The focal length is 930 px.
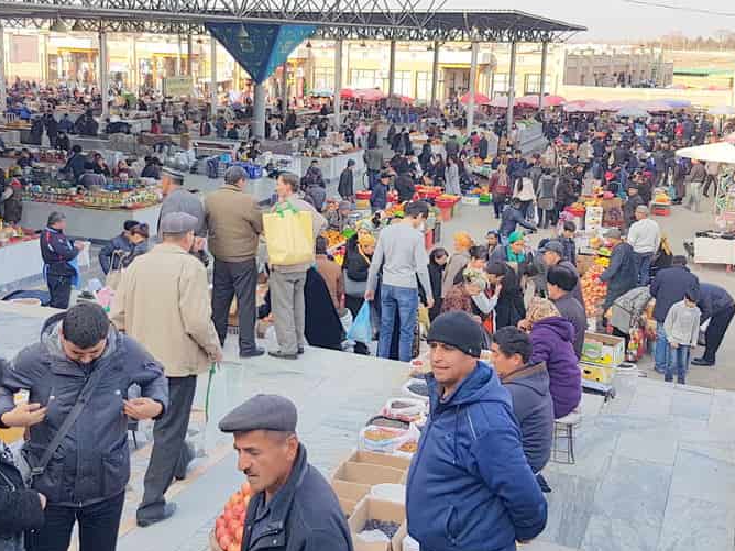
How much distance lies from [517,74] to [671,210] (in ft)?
125

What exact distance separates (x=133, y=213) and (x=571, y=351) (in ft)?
33.4

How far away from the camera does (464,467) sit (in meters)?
2.98

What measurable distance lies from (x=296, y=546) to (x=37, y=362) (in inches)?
58.4

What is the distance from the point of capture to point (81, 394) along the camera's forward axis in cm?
324

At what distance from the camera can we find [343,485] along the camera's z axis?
4526 mm

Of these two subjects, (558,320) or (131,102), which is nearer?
(558,320)

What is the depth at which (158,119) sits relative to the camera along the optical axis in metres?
26.1

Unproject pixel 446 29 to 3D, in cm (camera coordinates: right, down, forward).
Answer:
(285, -893, 3306)

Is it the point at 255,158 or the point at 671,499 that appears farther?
the point at 255,158

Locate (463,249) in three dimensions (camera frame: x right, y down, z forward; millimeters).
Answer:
(947, -269, 9215)

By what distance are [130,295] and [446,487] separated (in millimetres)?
2158

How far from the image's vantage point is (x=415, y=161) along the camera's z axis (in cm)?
2196

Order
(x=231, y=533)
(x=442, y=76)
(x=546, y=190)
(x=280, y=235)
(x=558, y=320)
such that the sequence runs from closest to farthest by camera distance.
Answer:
(x=231, y=533) → (x=558, y=320) → (x=280, y=235) → (x=546, y=190) → (x=442, y=76)

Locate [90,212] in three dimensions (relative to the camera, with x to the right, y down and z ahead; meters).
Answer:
(-4.31, -0.98, 14.26)

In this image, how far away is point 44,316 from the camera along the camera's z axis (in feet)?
27.0

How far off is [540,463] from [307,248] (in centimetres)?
293

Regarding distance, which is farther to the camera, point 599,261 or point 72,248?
point 599,261

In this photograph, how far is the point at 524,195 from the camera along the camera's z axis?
667 inches

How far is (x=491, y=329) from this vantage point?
802cm

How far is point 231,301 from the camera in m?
7.00

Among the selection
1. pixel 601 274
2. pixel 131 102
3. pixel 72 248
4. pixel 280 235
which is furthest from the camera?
pixel 131 102

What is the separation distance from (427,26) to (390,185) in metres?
15.8
